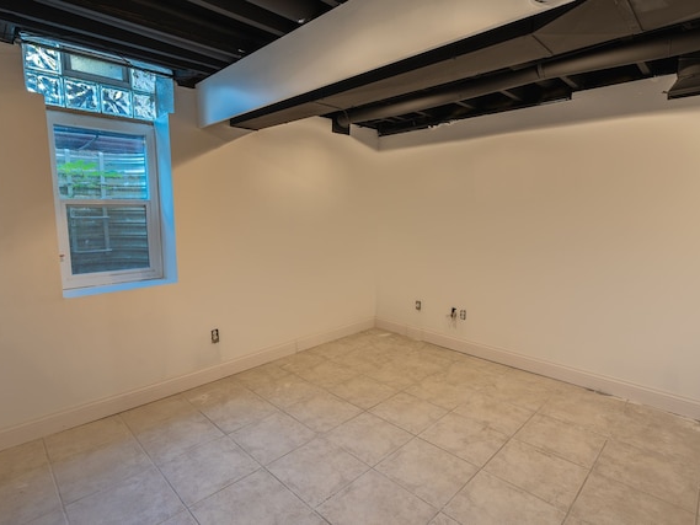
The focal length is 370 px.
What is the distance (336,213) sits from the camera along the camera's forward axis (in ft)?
13.6

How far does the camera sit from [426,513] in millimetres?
1865

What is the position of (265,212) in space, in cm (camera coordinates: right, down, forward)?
(-79, -47, 345)

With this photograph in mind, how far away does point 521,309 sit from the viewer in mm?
3554

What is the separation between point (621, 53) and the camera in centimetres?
216

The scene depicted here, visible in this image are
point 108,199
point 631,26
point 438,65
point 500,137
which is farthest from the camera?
point 500,137

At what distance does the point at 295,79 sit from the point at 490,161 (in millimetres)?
2266

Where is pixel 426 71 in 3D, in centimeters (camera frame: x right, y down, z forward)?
(38, -95, 186)

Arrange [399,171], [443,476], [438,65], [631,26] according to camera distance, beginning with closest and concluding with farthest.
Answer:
[631,26], [438,65], [443,476], [399,171]

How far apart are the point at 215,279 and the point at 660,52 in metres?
3.29

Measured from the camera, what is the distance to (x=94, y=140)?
8.71ft

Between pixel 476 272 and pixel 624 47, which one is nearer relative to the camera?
pixel 624 47

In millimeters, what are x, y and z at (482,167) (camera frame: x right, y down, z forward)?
(1284, -920, 3665)

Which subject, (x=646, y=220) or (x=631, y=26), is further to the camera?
(x=646, y=220)

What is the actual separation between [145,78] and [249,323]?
7.04ft

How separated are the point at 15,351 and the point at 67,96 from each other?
1653mm

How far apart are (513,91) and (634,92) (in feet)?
2.69

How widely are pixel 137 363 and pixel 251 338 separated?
0.99m

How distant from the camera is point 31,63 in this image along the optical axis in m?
2.20

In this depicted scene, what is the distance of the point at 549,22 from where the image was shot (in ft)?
4.60

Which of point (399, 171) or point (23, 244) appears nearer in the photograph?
point (23, 244)

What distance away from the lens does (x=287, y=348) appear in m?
3.79

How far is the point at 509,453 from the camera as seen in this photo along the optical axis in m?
2.34
